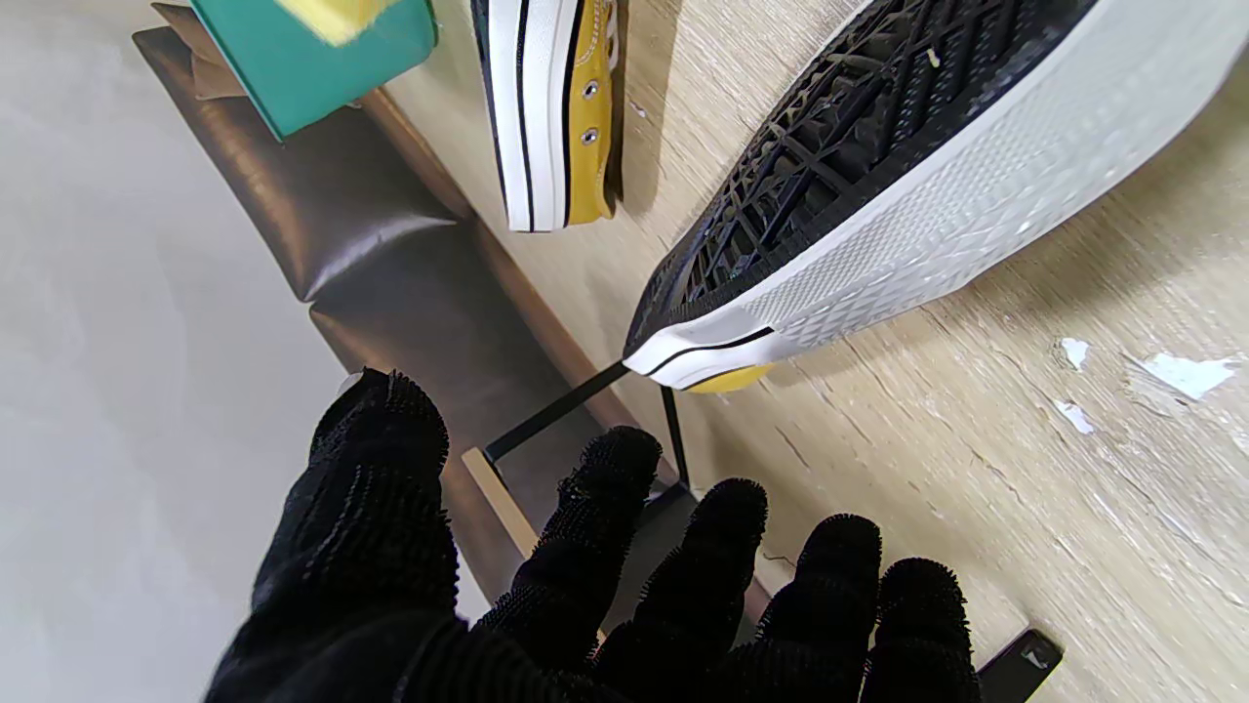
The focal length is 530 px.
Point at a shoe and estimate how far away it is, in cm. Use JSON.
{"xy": [548, 45], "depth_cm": 21.3}
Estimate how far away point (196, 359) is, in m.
0.538
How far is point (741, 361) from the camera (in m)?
0.152
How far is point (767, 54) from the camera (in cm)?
18.1
